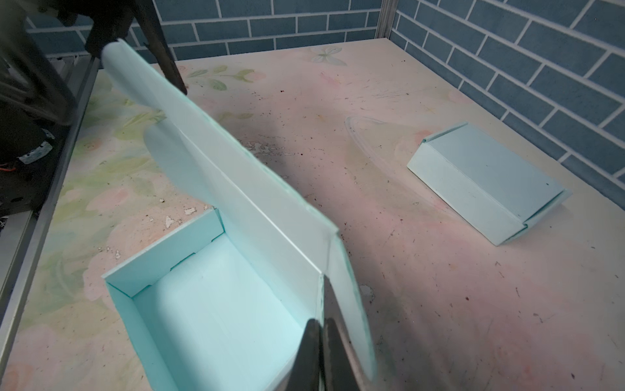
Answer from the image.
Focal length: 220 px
Q: From the camera's point of view, is the point at (241, 72) more than 100 centimeters away?
(a) No
(b) Yes
A: a
Q: the point at (192, 291) further than 9 centimeters from cam
(a) No
(b) Yes
A: b
Q: Compute the depth of the point at (169, 27) in camera coordinates.
(a) 91.4 centimeters
(b) 49.8 centimeters
(c) 14.8 centimeters
(d) 27.1 centimeters
A: b
Q: Depth of the point at (79, 224) from the viewer?
(a) 38.7 centimeters
(b) 25.3 centimeters
A: b
Q: What depth would a depth sensor at the camera report for the point at (435, 201)?
(a) 30.3 centimeters
(b) 43.2 centimeters
(c) 21.3 centimeters
(d) 15.0 centimeters
A: a
